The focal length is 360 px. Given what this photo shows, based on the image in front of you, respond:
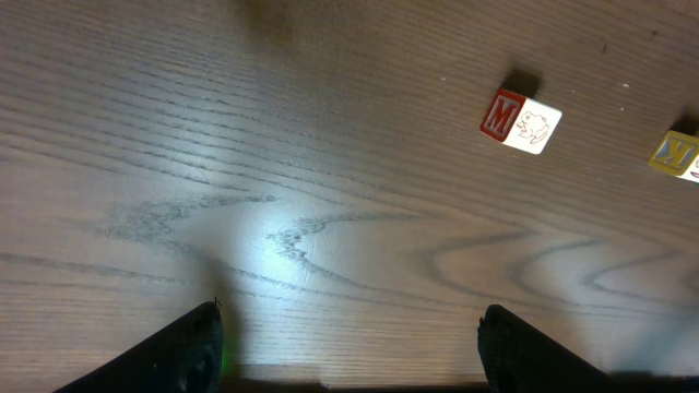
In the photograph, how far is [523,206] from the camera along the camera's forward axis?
28.6 centimetres

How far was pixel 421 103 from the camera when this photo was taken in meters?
0.226

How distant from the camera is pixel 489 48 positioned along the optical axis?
0.219 metres

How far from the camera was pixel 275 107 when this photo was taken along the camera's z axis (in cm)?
20.7

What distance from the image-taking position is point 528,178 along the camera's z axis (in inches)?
10.78

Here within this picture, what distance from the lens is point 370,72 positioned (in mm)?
210

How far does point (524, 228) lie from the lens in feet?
0.976

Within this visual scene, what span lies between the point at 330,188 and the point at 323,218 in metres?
0.024

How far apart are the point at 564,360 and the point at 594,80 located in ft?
0.826

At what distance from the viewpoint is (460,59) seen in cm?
21.8

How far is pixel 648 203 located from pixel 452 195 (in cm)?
20.1

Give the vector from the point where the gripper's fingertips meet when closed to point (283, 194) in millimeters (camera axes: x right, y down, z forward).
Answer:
(-44, -35, 139)

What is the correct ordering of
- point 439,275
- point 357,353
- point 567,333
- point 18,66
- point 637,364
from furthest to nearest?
point 637,364 > point 567,333 > point 357,353 > point 439,275 > point 18,66

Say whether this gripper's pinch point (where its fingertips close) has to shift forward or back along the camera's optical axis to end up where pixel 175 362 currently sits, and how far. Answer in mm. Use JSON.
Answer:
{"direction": "back", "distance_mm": 23}

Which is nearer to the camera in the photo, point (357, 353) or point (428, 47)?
point (428, 47)

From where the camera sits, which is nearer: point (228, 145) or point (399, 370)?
point (228, 145)

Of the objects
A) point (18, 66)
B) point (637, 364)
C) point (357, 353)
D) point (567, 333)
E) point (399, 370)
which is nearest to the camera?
point (18, 66)

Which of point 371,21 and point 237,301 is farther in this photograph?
point 237,301

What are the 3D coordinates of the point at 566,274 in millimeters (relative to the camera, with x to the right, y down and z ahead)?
(206, 74, 339)

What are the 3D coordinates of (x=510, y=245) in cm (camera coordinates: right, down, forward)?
(13.6, 4.1, 30.3)

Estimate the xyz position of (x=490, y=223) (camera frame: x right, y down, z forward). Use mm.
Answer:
(112, 21, 286)

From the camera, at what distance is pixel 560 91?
0.245 m

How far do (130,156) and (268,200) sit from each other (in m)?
0.082

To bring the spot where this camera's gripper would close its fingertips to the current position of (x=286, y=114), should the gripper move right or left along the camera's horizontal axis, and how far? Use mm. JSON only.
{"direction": "left", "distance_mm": 38}

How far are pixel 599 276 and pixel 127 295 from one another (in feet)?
1.372

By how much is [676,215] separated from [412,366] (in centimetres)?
29.3

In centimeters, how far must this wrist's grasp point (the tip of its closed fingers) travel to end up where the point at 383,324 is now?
23.4
